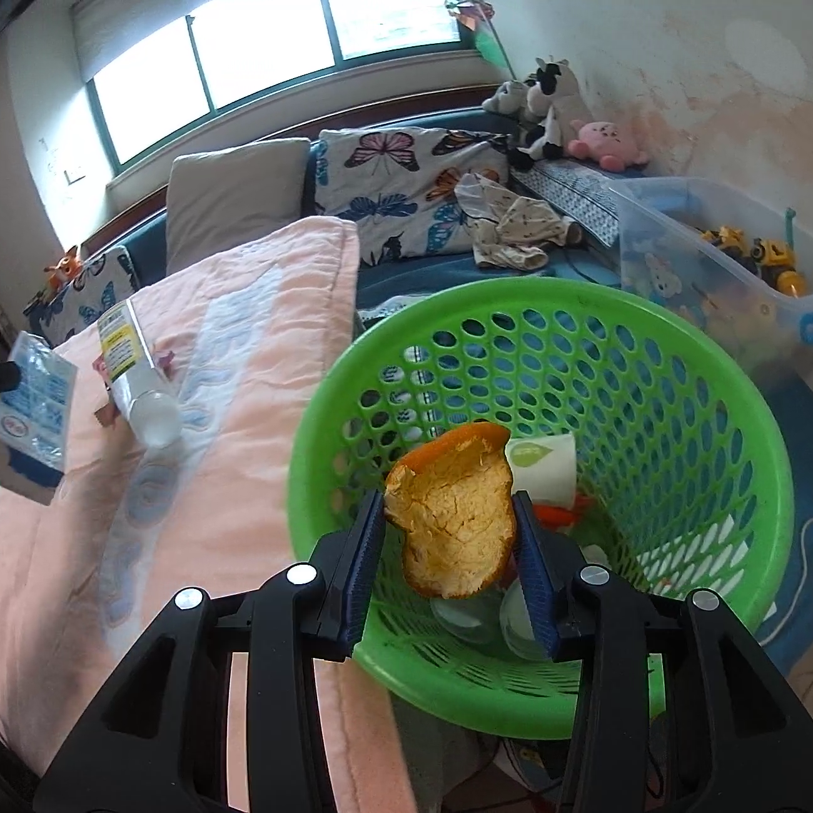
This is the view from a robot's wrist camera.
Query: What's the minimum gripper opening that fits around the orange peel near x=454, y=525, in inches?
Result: 1.5 inches
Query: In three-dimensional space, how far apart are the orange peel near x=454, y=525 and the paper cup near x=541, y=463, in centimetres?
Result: 21.3 centimetres
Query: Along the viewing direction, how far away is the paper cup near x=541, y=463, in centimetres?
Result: 30.3 centimetres
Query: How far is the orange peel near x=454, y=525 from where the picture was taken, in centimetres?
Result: 10.5 centimetres
